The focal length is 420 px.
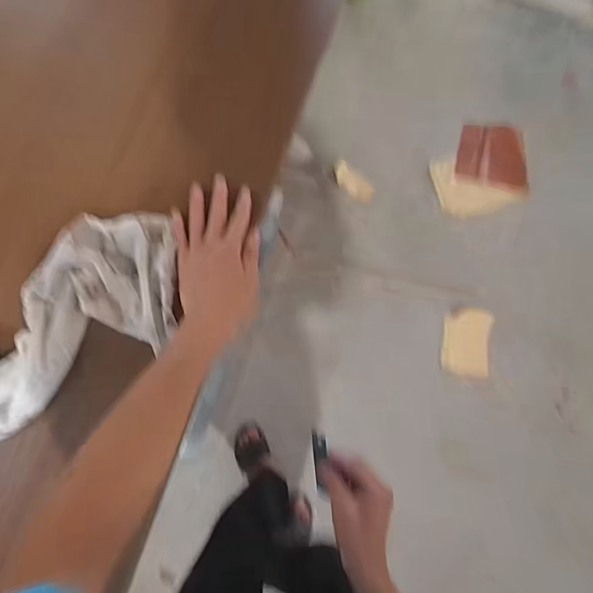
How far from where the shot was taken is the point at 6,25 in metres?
0.576

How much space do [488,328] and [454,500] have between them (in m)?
0.640

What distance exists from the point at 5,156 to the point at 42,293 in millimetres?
211

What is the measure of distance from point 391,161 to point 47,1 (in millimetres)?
1092

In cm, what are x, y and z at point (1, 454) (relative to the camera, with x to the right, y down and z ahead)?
(-34.2, 18.3, 48.4)

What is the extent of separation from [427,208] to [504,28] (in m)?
0.623

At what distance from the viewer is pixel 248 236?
0.510 m

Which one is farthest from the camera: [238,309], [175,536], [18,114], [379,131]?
[379,131]

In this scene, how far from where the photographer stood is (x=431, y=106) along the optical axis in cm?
142.5

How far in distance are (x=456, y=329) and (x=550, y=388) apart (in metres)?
0.449

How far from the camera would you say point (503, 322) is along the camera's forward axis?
135.2 centimetres

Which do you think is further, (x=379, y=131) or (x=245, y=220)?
(x=379, y=131)

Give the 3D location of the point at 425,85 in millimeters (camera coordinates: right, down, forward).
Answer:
(443, -723, 1431)

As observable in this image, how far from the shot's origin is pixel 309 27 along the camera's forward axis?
1.904 ft

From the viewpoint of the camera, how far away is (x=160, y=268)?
501mm

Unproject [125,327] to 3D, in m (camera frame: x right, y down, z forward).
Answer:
(-0.207, 0.037, 0.505)

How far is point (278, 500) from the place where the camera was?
1126 mm

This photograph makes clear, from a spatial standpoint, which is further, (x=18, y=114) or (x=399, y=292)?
(x=399, y=292)

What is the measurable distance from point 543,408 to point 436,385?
1.309 feet

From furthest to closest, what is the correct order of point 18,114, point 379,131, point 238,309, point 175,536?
point 379,131 > point 175,536 > point 18,114 > point 238,309

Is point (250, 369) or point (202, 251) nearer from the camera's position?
point (202, 251)

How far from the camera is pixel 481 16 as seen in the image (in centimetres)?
141.9

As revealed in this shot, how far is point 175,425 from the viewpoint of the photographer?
1.394 ft
